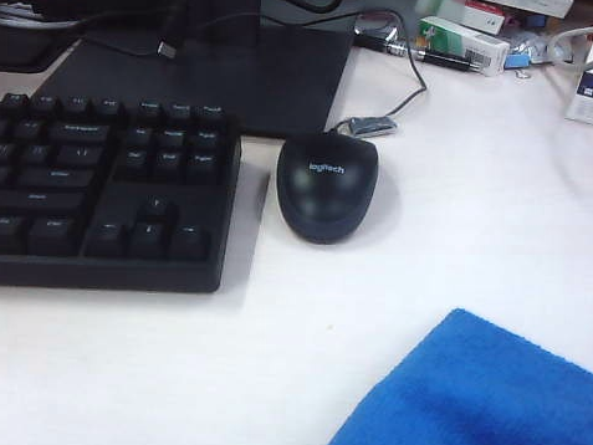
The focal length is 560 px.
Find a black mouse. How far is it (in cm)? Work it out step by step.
Location: (326, 169)
Endpoints: (278, 174), (370, 200)
Apparent size = sqrt((370 - 278)^2 + (200 - 174)^2) = 96 px
Physical size ≈ 5.6 cm
Depth = focal length * physical size / apparent size = 560 * 5.6 / 96 = 32.7 cm
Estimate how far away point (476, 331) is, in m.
0.255
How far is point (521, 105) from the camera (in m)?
0.485
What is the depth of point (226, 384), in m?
0.248
